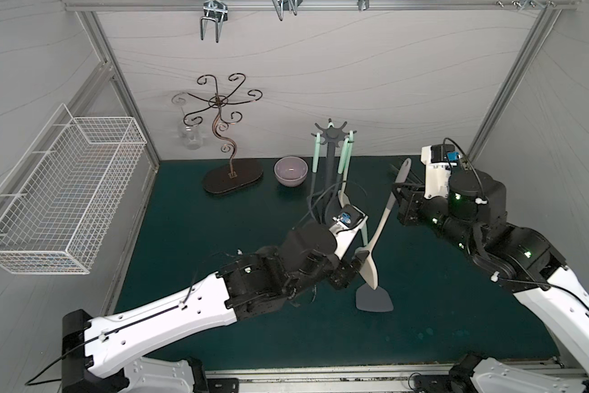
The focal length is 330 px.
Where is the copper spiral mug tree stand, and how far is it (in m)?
(229, 180), 1.148 m
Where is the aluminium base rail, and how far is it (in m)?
(289, 392), 0.761 m
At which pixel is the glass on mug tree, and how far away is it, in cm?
(189, 132), 101.4 cm
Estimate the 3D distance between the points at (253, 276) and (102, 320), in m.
0.197
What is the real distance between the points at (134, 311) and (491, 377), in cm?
62.4
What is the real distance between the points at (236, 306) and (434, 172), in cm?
38.3
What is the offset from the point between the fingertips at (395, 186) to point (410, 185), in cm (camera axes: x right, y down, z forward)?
0.7, 0.0, -7.0
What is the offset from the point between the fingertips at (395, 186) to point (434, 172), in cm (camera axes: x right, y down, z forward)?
3.7, -2.2, -10.2
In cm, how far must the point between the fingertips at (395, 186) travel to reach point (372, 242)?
13.8
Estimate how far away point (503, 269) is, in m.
0.432
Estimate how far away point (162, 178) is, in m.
1.197
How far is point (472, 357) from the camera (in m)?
0.682
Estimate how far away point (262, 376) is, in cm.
78.2
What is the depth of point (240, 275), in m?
0.468
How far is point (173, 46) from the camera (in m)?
0.927
